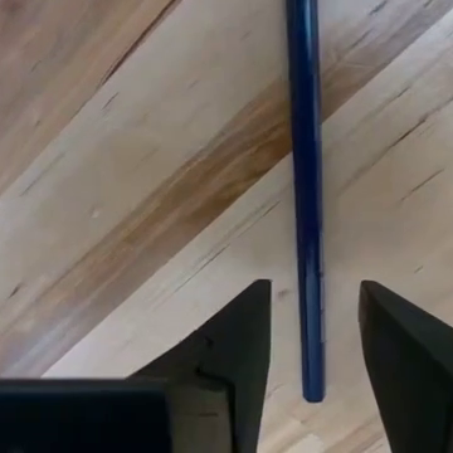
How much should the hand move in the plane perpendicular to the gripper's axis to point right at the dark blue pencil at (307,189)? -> 0.004 m left and 0.028 m up
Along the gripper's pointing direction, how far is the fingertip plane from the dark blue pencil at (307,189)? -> 0.010 m
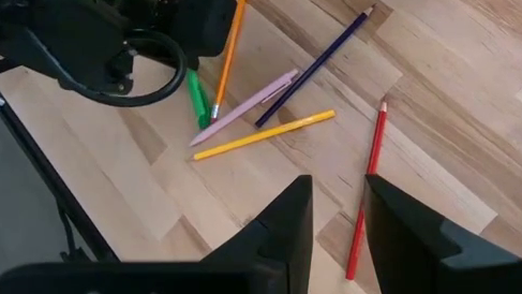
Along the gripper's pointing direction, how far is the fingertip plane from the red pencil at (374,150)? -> 0.206 m
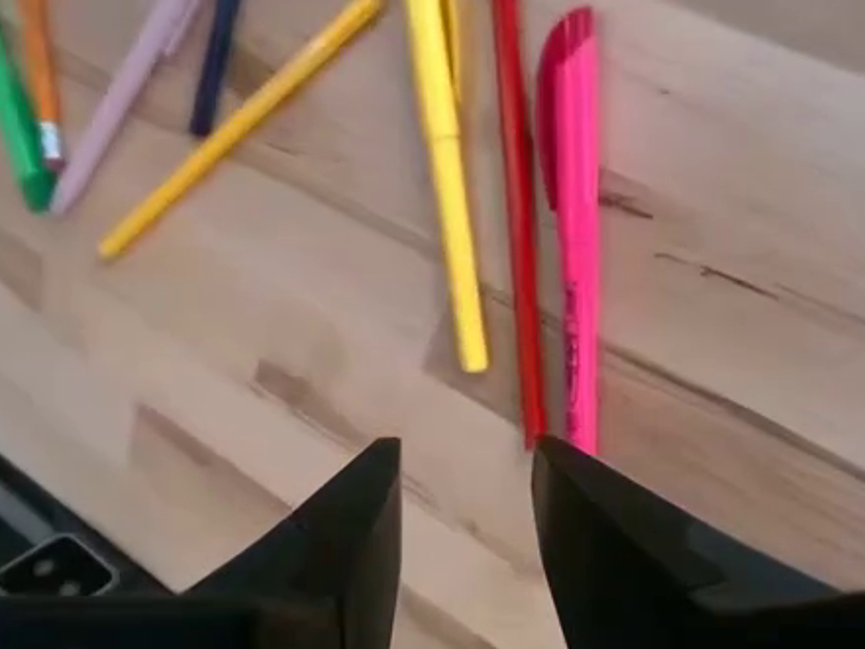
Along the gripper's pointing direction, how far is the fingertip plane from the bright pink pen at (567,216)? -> 0.090 m
